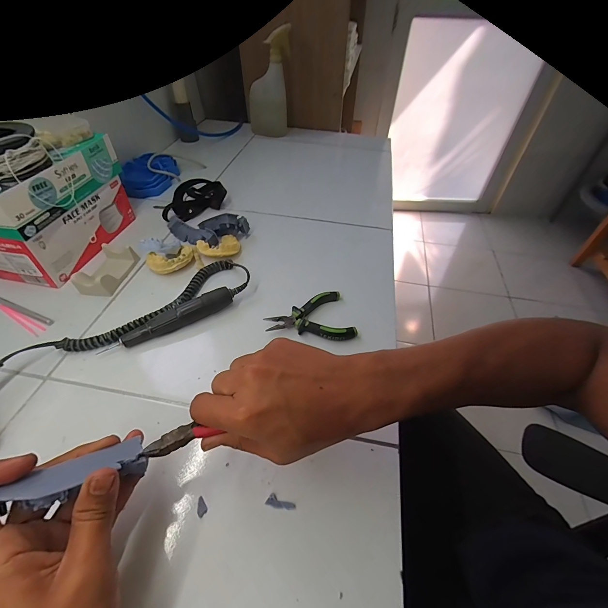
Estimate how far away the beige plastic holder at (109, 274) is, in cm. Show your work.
Edges: (131, 247), (83, 295)
Physical size parallel to the image plane ≈ 10.4 cm
Size in pixels = √((131 − 83)² + (295 − 247)²) = 68 px
Focal length ≈ 310 px
Distance = focal length × physical size ÷ size in pixels = 310 × 10.4 ÷ 68 = 47.4 cm
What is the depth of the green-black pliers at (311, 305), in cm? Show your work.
Edges: (266, 331), (340, 296)
Physical size parallel to the image plane ≈ 11.3 cm
Size in pixels = √((340 − 266)² + (331 − 296)²) = 82 px
Distance = focal length × physical size ÷ size in pixels = 310 × 11.3 ÷ 82 = 42.7 cm
